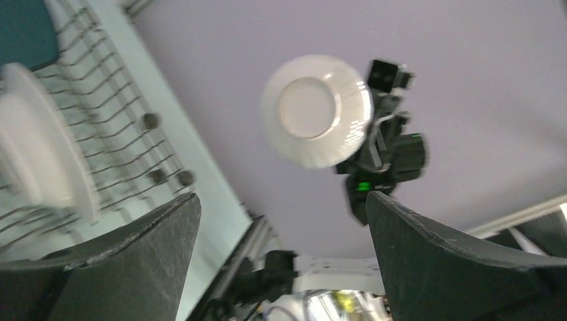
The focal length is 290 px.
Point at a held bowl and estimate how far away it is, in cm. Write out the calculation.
Position in the image: (314, 110)
Edges: (291, 60), (342, 161)
Size in pixels = √((342 − 291)² + (161 − 60)²) = 113 px
Actual size ≈ 10.5 cm
Distance = focal length × actual size ÷ size in pixels = 290 × 10.5 ÷ 113 = 26.9 cm
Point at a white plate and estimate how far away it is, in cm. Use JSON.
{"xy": [41, 160], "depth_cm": 26.0}
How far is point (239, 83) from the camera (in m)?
0.840
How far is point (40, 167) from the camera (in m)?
0.262
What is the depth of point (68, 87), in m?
0.491
